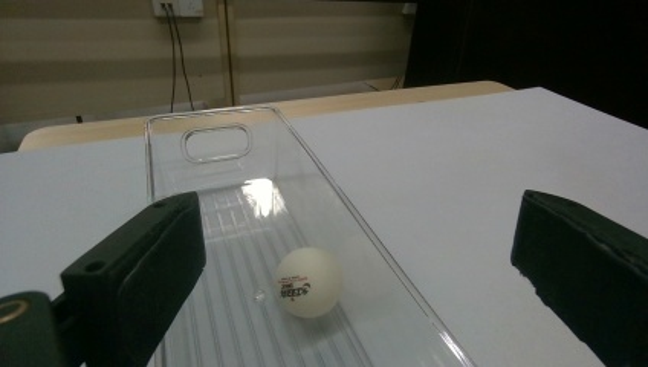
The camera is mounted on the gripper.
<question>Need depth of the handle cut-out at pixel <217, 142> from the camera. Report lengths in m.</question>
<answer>The handle cut-out at pixel <217, 142> sits about 0.275 m away.</answer>
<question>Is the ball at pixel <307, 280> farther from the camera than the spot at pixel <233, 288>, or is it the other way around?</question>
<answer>The spot at pixel <233, 288>, by depth.</answer>
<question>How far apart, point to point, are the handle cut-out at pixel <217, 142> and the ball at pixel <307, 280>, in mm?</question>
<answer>About 151 mm.</answer>
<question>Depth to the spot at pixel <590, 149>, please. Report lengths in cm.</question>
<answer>43.2 cm.</answer>
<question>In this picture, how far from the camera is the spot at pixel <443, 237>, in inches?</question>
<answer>Estimated at 10.8 in.</answer>
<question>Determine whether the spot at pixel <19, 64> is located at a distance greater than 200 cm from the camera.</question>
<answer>No</answer>
